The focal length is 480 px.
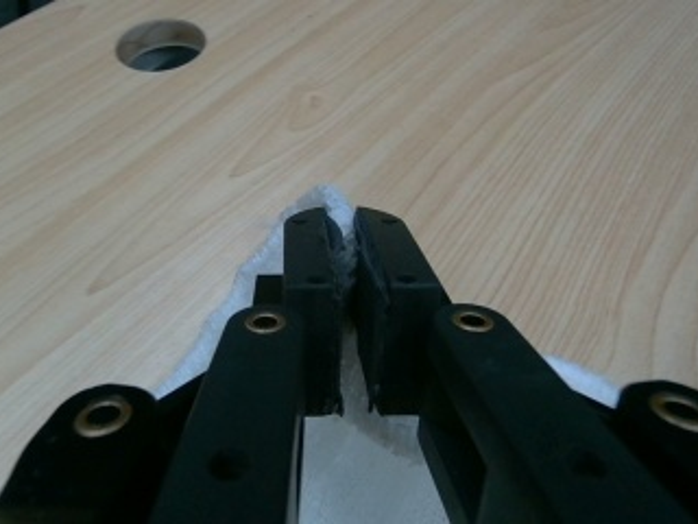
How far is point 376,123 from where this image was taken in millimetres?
230

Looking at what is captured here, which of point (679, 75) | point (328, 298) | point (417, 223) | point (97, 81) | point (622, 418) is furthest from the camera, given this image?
point (679, 75)

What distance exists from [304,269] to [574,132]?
0.196m

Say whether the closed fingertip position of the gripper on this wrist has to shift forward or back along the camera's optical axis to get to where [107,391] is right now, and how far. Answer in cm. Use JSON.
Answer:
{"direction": "back", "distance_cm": 4.5}

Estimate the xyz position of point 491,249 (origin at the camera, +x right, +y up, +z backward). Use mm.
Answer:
(56, 5, -194)

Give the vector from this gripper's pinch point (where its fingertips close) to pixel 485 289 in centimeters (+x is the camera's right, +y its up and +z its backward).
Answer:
(5.6, -1.5, -7.6)

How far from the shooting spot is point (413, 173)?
0.701ft

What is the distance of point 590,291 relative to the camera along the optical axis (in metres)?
0.187

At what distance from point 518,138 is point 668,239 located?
75 mm

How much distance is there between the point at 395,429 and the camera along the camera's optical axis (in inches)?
5.43

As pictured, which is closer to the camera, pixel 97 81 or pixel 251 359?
pixel 251 359

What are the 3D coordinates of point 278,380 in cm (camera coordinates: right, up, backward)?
(-1.0, -1.6, -6.4)

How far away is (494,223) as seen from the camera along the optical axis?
201 millimetres

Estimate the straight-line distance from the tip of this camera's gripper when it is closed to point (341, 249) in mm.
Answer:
9

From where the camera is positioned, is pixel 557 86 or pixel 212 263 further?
pixel 557 86

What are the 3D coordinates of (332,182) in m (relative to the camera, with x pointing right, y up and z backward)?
(-0.008, 0.035, -0.208)

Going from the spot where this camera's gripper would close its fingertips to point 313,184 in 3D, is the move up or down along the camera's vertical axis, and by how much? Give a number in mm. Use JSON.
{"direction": "up", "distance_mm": 29}

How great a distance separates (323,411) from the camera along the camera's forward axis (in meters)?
0.088

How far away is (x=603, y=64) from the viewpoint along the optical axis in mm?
268

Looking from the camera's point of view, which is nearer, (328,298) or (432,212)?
(328,298)

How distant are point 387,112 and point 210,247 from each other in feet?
0.368

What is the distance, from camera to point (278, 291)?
96 mm

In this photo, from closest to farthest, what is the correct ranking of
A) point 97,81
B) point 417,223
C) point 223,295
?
point 223,295
point 417,223
point 97,81

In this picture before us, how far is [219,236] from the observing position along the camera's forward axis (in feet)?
0.615

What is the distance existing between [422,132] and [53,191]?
169 millimetres

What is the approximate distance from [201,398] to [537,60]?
271 millimetres

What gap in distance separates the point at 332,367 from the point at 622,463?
0.048m
